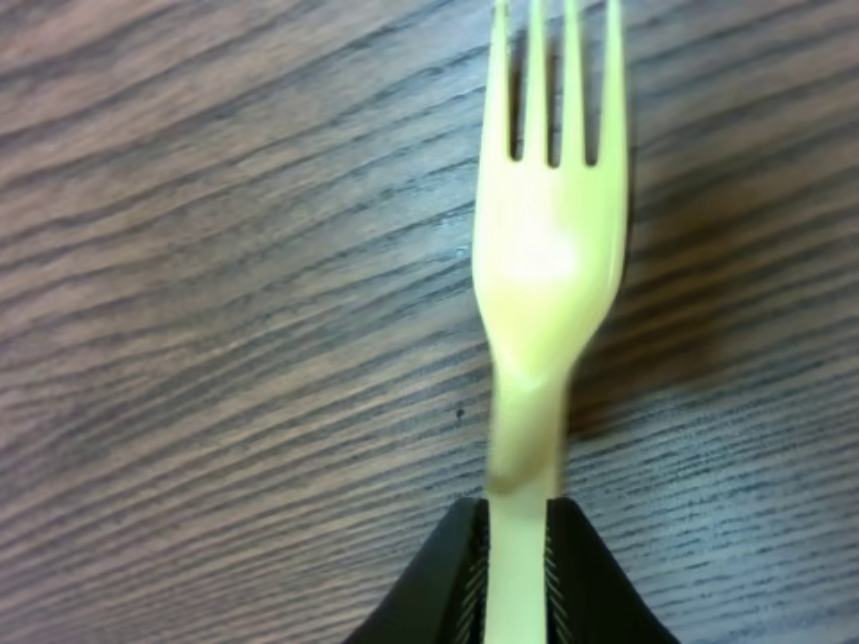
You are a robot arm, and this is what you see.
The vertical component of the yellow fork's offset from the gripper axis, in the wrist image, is 4.2 cm up.
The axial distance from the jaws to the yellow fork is 2.4 cm.
